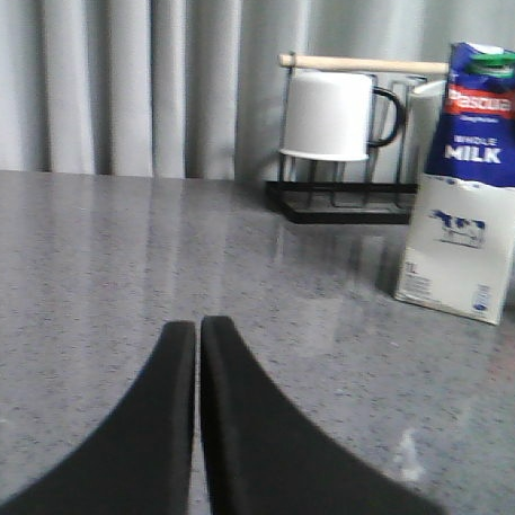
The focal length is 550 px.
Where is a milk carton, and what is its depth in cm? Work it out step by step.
Position in the image: (469, 202)
Edges: (447, 311), (502, 49)
Apparent size = √((502 - 447)² + (311 - 49)²) = 268 px
True size ≈ 20.1 cm
Distance from the camera = focal length × true size / apparent size = 550 × 20.1 / 268 = 41.2 cm
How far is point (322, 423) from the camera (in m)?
0.306
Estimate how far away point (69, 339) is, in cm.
36.7
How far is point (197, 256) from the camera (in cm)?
52.0
